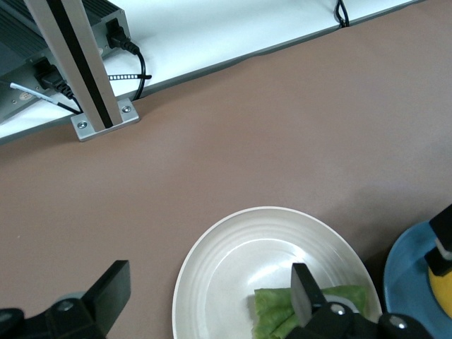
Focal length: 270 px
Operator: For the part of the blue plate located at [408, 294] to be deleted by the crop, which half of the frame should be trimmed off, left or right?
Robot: Right.
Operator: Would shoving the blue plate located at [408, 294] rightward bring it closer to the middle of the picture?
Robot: No.
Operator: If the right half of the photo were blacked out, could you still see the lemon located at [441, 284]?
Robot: No.
